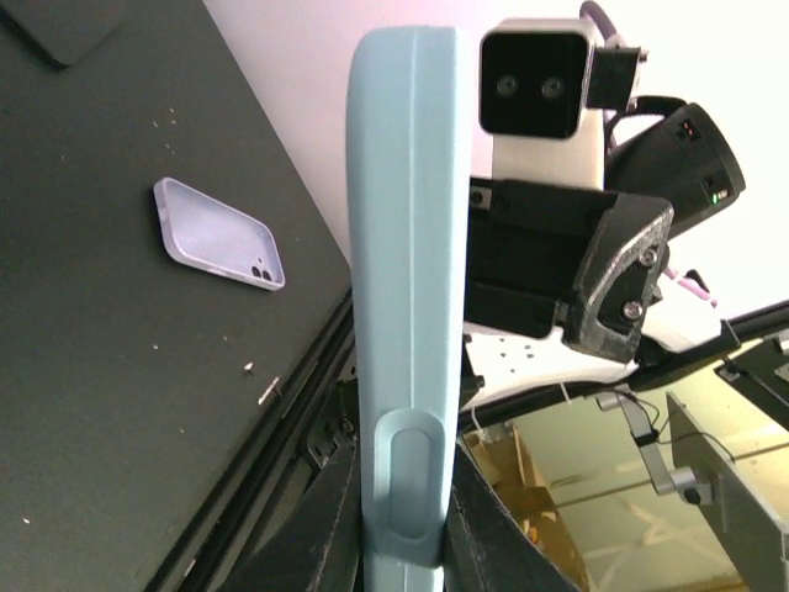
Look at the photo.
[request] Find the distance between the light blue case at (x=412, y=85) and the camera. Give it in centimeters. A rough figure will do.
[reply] 5 cm
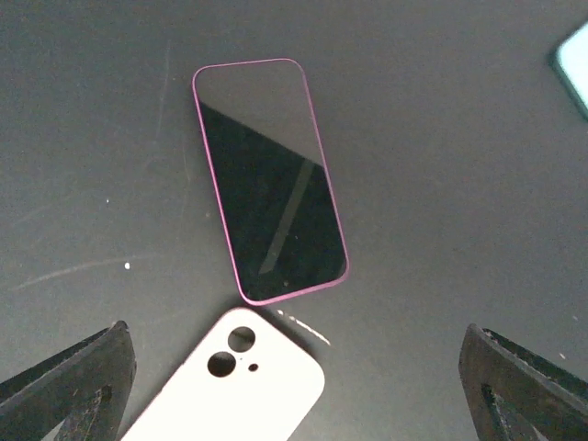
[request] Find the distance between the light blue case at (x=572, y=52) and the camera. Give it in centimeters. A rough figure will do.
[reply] 29 cm
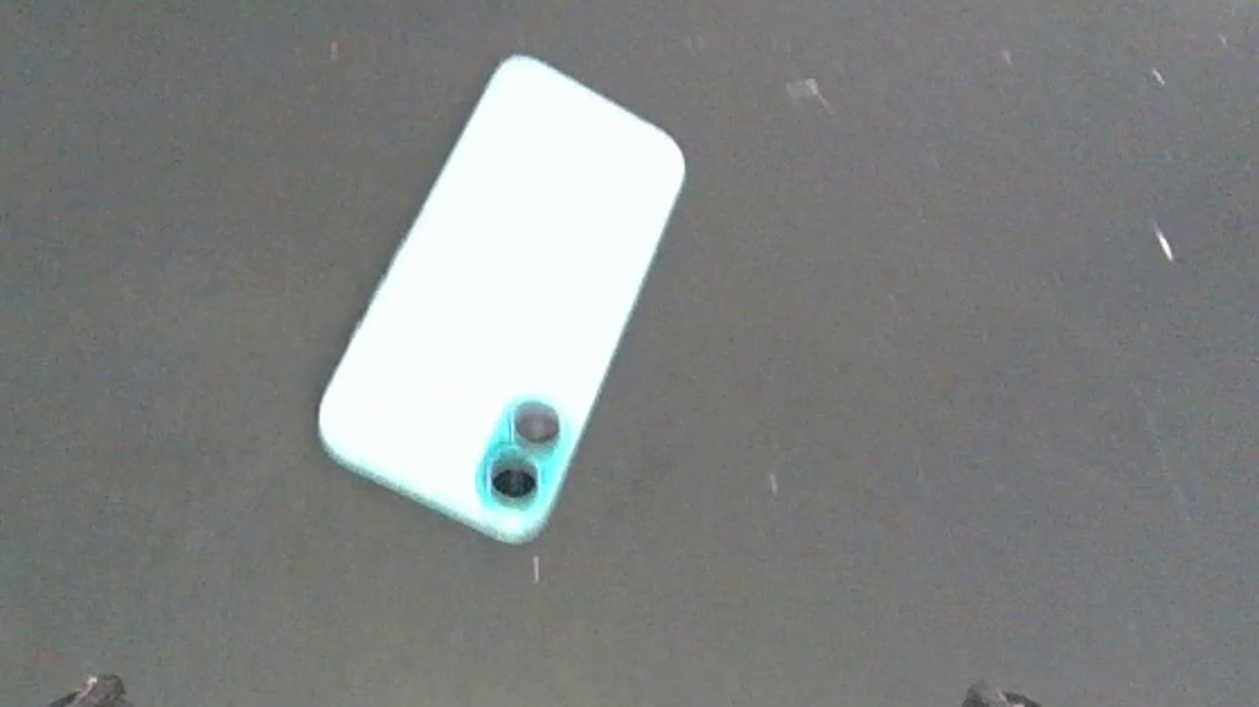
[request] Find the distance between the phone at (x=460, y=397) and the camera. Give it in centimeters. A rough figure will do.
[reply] 26 cm
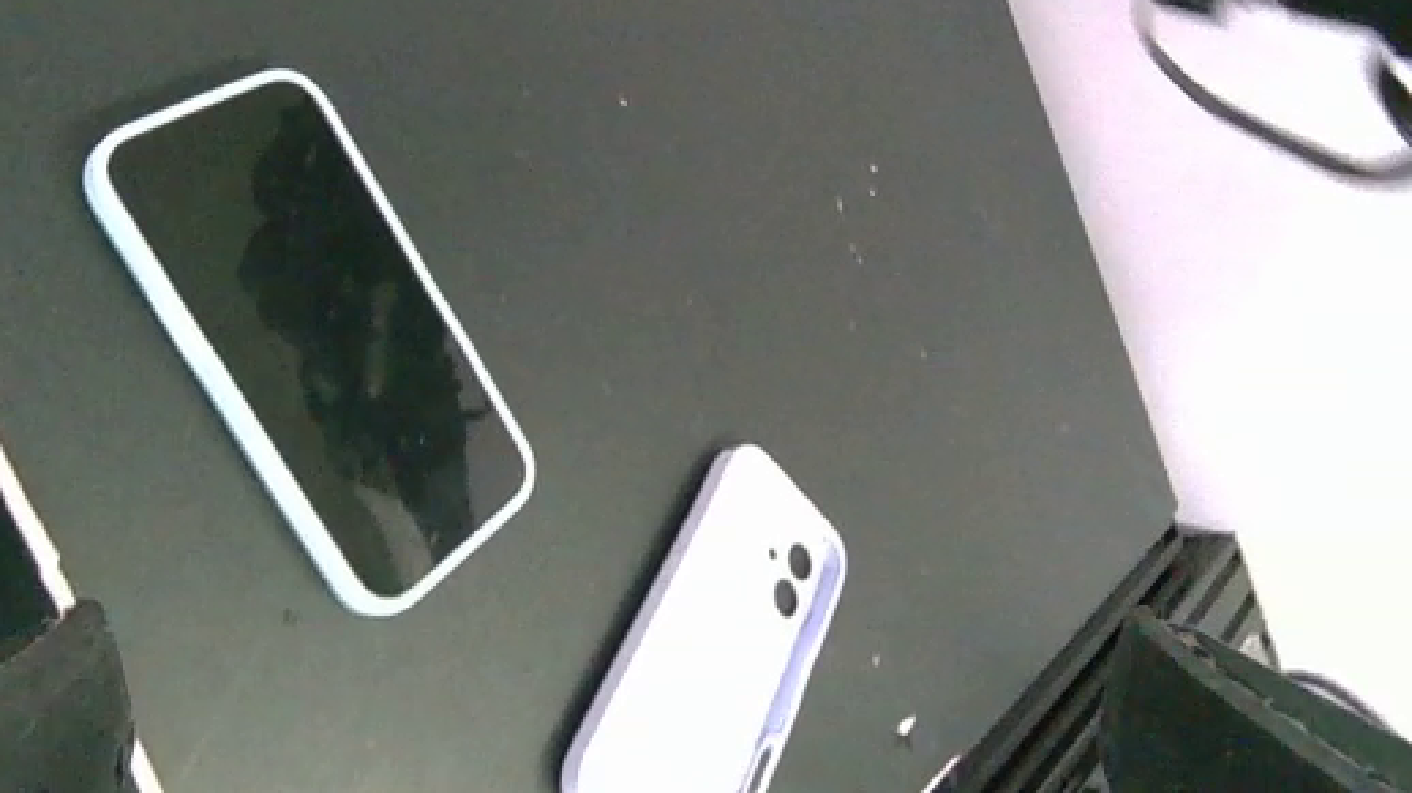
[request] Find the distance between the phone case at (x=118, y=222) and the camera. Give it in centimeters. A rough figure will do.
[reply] 27 cm
